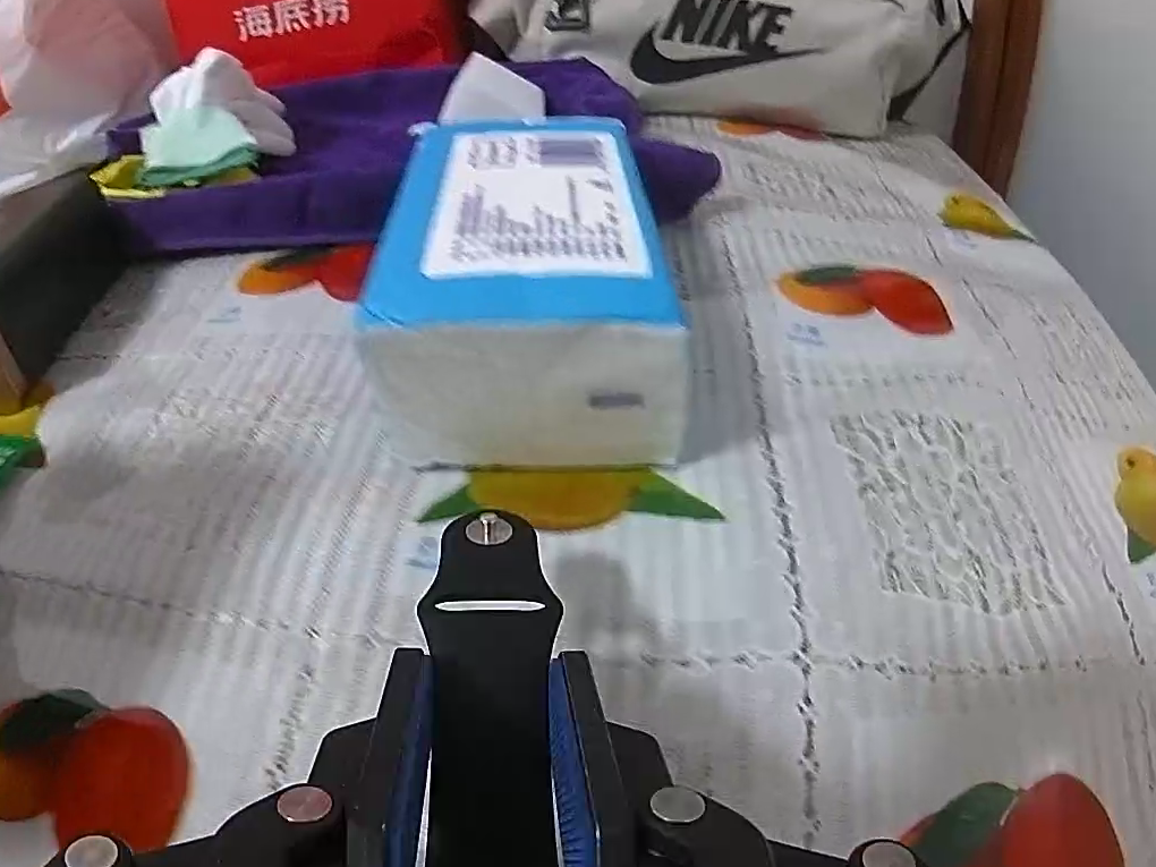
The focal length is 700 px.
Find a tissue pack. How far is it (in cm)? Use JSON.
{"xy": [523, 328], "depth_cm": 17.5}
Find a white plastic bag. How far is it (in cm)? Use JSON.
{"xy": [32, 62], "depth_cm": 37.7}
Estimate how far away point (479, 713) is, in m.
0.116
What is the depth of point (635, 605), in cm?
17.7
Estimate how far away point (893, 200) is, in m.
0.346
